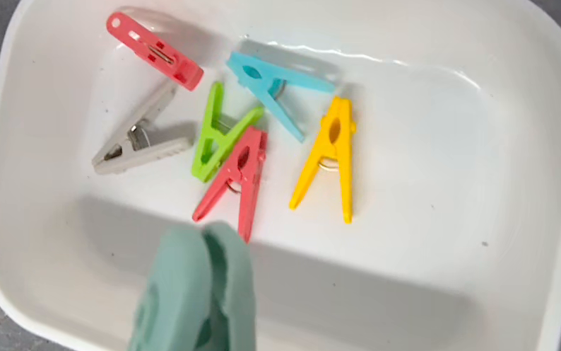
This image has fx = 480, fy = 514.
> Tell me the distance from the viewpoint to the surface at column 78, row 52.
24.2 cm
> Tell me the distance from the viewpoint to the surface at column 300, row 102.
24.5 cm
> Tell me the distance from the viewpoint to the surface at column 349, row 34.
22.4 cm
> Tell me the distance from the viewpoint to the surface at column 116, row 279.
26.1 cm
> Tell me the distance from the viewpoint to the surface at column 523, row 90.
20.3 cm
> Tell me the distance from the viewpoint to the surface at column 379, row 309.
23.4 cm
